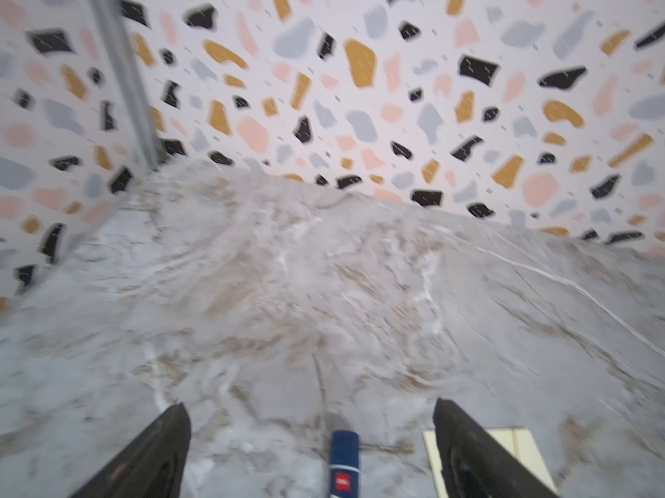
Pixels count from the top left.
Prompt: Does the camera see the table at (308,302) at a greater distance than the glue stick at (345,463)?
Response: yes

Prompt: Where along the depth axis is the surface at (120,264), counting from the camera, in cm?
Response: 34.0 centimetres

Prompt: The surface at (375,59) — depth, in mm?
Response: 413 millimetres

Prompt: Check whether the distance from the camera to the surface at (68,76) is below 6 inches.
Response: no

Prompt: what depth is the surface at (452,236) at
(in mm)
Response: 477 millimetres

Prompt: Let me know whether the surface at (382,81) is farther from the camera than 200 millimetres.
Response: yes

